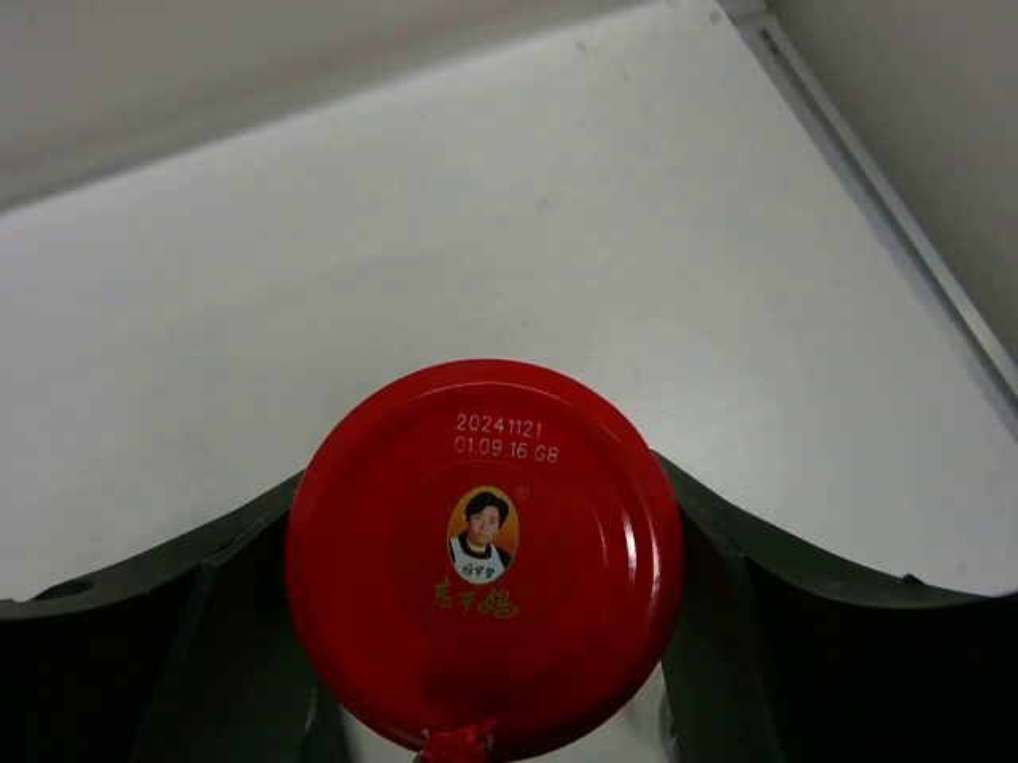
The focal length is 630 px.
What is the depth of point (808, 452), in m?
0.343
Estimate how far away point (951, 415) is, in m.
0.345
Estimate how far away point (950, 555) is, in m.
0.322
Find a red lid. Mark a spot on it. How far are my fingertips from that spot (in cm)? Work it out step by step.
Where the fingertips would meet: pixel (490, 468), depth ≈ 14.9 cm
Red lid: pixel (485, 541), depth ≈ 9.8 cm
Forward = object depth - fingertip depth = 9.8 - 14.9 = -5.1 cm
Right of the fingertips ≈ 0.1 cm
Down from the fingertips ≈ 0.5 cm
Distance = √(forward² + right² + down²) = √((-5.1)² + 0.1² + 0.5²) = 5.1 cm
